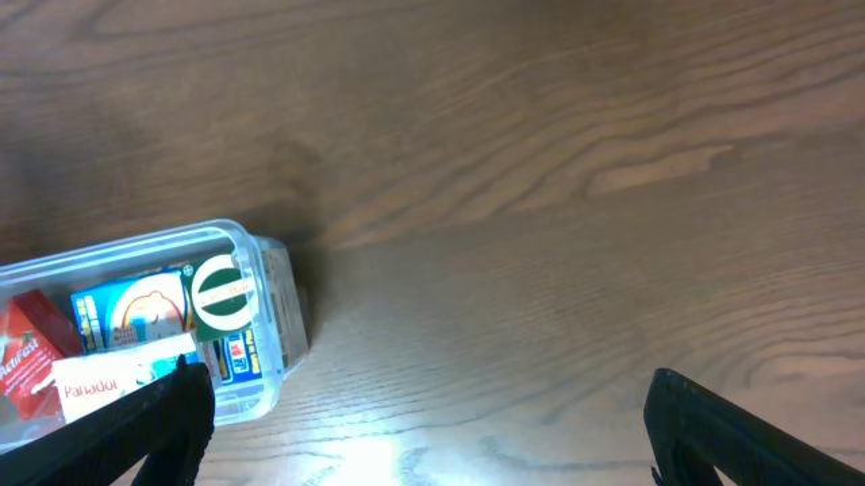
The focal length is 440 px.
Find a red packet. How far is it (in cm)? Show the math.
Pixel: (29, 353)
Edge pixels: (31, 321), (31, 417)
Size in pixels = 417 - 321 = 96 px
True size: about 7.5 cm
Distance from the camera = focal length * true size / size in pixels = 440 * 7.5 / 96 = 34.4 cm
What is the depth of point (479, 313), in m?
0.368
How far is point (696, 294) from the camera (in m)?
0.353
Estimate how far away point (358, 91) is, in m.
0.380
